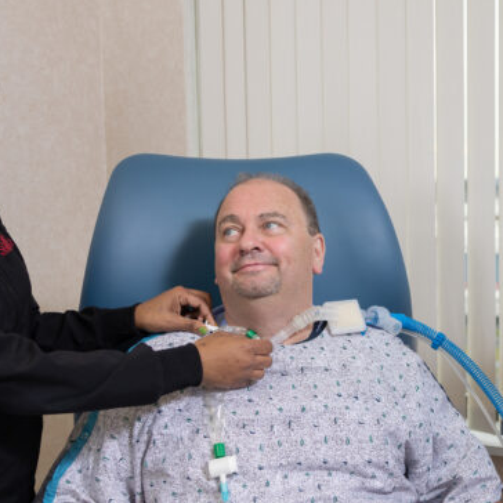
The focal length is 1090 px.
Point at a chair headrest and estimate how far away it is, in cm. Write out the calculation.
Pixel: (184, 216)
Edge pixels: (97, 227), (394, 230)
Apparent span = √((394 − 97)² + (230 − 227)²) = 297 px
Physical span ≈ 50.8 cm
Distance from the camera = focal length × physical span / apparent span = 1090 × 50.8 / 297 = 186.4 cm
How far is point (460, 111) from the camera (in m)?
2.204
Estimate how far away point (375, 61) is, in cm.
230.6
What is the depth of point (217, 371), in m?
1.472
